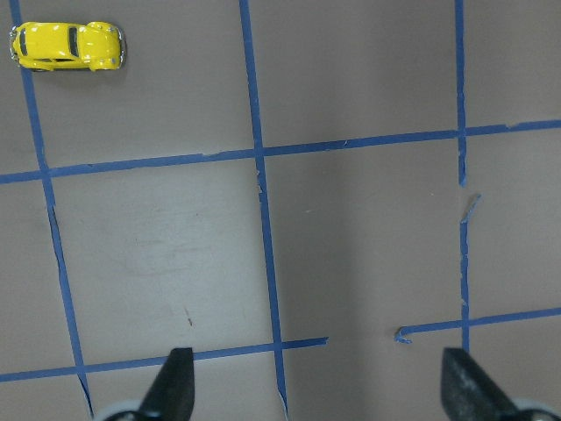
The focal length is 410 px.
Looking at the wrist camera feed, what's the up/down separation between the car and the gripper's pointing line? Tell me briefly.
Just 19 centimetres up.

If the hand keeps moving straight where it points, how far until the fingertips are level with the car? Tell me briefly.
The car is 27 centimetres ahead.

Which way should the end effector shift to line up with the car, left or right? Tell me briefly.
I'd say left.

